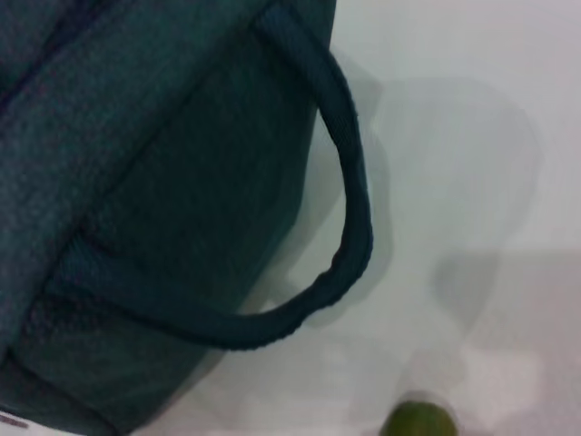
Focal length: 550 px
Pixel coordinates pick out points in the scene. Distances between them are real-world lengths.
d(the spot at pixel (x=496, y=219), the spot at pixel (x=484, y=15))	14.6 centimetres
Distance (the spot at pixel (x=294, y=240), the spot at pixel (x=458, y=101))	13.5 centimetres
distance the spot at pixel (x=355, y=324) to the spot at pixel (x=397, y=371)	3.4 centimetres
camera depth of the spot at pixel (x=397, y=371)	30.5 centimetres
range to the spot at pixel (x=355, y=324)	31.7 centimetres
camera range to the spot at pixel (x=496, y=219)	31.9 centimetres
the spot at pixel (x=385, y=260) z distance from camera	32.5 centimetres
